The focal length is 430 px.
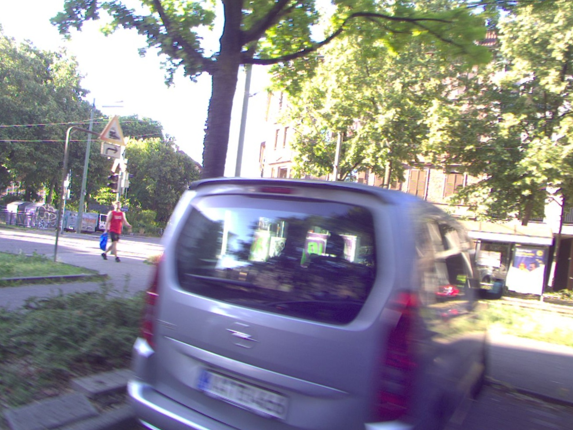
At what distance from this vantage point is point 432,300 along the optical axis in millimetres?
2007

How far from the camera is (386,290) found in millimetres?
1896

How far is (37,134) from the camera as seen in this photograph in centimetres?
3478

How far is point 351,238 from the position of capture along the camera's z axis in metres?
2.04

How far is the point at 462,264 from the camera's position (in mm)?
2761

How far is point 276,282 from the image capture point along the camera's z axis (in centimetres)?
210

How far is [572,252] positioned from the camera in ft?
105

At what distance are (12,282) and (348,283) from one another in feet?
24.7

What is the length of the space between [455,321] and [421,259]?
59cm

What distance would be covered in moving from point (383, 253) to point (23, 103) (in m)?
47.1

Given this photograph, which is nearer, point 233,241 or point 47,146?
point 233,241

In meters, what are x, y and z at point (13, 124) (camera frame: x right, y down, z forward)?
(-20.83, -6.64, 32.92)

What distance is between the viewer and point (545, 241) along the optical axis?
1736 cm

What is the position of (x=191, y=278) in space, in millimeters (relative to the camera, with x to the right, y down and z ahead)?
(-534, 347, 2408)

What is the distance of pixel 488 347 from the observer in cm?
444

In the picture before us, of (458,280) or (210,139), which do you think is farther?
(210,139)

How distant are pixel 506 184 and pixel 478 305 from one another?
56.6 feet

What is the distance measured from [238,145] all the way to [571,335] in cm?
926

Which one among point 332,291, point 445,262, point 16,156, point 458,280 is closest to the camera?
point 332,291

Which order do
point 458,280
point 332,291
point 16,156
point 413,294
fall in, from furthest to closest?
point 16,156
point 458,280
point 332,291
point 413,294

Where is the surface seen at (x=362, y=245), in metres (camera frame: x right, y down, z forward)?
(0.36, 0.14, 2.04)

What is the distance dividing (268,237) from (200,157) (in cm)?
384
